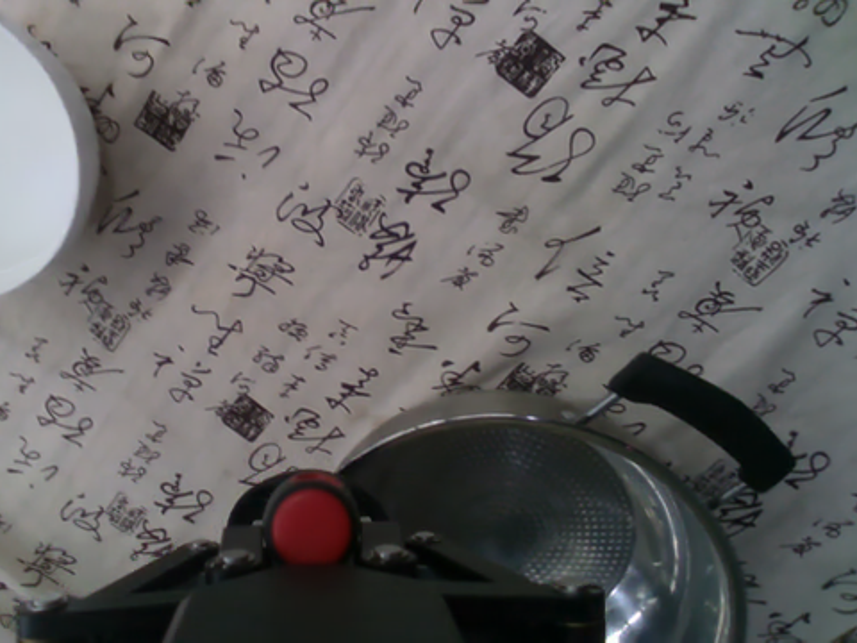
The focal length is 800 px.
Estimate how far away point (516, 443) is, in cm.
56.3
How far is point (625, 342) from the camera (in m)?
0.529
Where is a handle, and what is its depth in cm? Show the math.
Location: (650, 383)
Endpoints: (628, 363), (788, 473)
Apparent span = √((788 - 628)² + (473 - 363)²) = 194 px
Actual span ≈ 10.4 cm
Distance = focal length · actual span / apparent span = 800 · 10.4 / 194 = 42.9 cm
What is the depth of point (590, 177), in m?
0.501
